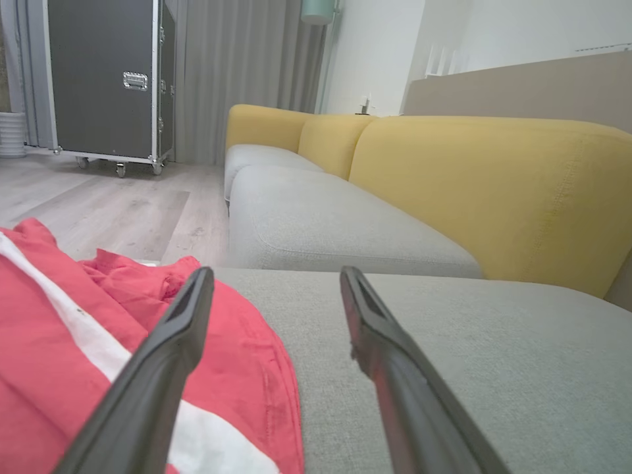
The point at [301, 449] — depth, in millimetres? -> 190 millimetres.
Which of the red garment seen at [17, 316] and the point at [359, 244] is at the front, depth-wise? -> The red garment seen at [17, 316] sits closer.
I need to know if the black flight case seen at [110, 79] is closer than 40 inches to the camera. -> No.
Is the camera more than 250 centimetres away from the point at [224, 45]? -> Yes.
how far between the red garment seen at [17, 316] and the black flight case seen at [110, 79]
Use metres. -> Around 2.50 metres.
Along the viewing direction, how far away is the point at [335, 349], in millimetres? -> Estimated at 294 millimetres.
